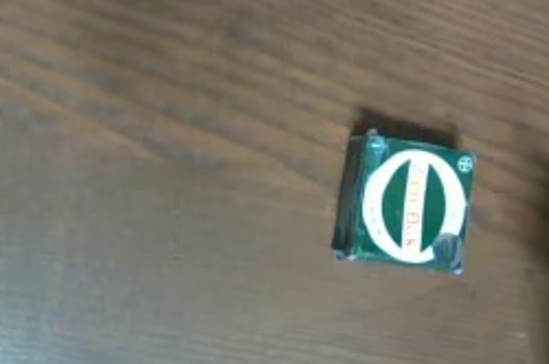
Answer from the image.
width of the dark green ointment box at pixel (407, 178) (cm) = 6.6
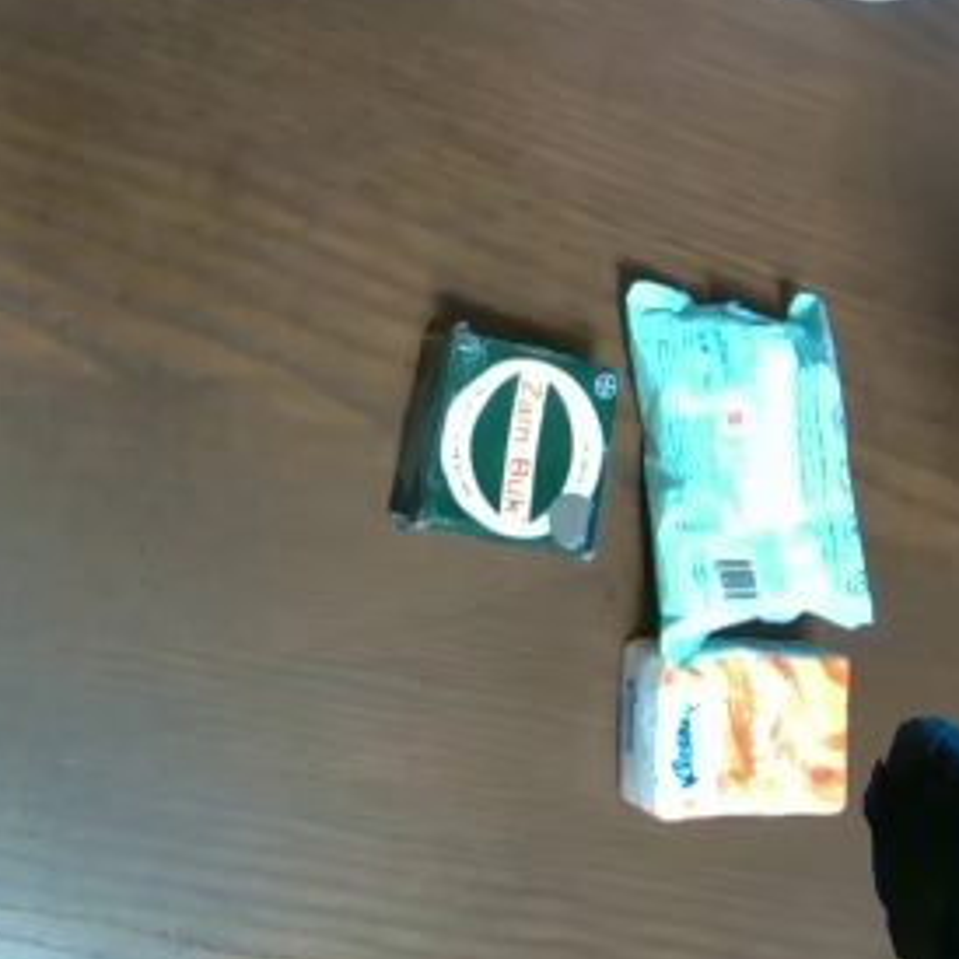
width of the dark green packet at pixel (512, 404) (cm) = 6.5
